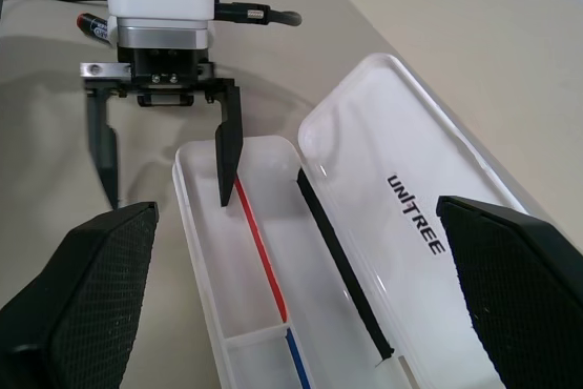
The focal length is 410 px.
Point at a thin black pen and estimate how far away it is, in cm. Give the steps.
Location: (345, 265)
Opposite edges: (298, 175), (388, 357)
Size in the image = √((388 − 298)² + (357 − 175)²) = 203 px
Actual size ≈ 13.8 cm
Distance from the camera = focal length × actual size / size in the image = 410 × 13.8 / 203 = 27.9 cm
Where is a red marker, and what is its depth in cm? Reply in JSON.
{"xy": [95, 28], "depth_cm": 36.9}
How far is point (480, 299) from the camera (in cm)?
8.3
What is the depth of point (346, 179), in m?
0.257
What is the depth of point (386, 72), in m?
0.249
